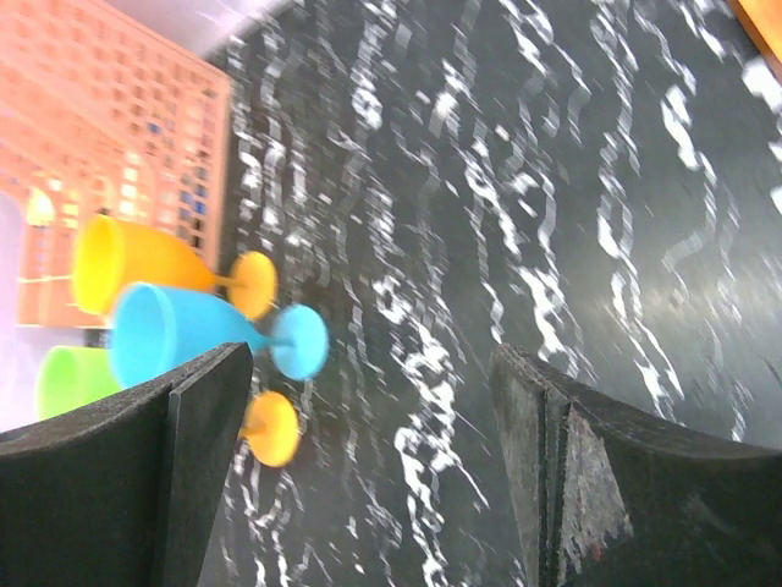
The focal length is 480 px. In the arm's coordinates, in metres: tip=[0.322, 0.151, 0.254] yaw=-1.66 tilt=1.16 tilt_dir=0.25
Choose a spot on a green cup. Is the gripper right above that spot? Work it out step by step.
Green cup: at (75, 378)
Spot straight below the gripper: (570, 365)
Gap right in the image ≈ -0.391 m
Gap up in the image ≈ -0.009 m
Image right, in the arm's axes = (cos(yaw), sin(yaw)) = (cos(-1.66), sin(-1.66)) = (-0.089, -0.996)
Image up, in the arm's axes = (-sin(yaw), cos(yaw)) = (0.996, -0.089)
Move = gap right × image right + gap up × image up = -0.391 × (-0.089, -0.996) + (-0.009) × (0.996, -0.089) = (0.026, 0.390) m
New position = tip + move = (0.322, 0.151) + (0.026, 0.390) = (0.348, 0.541) m
Length of the move = √(0.026² + 0.390²) = 0.391 m
Lined up (within 0.02 m)? 0.391 ≥ 0.02, so no
